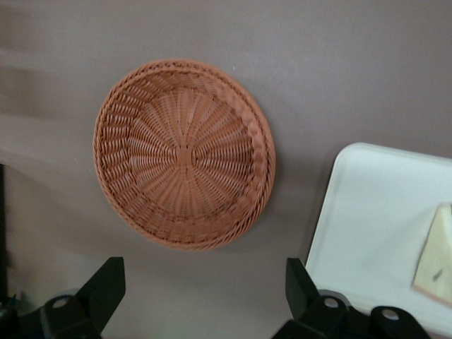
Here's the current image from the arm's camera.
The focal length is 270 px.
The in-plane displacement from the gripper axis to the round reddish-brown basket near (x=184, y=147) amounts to 2.2 in left and 1.8 in up.
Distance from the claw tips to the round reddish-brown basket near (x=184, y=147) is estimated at 12.1 in.
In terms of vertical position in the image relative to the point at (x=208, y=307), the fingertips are further up.
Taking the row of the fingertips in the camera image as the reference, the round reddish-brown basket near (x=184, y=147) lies above it.
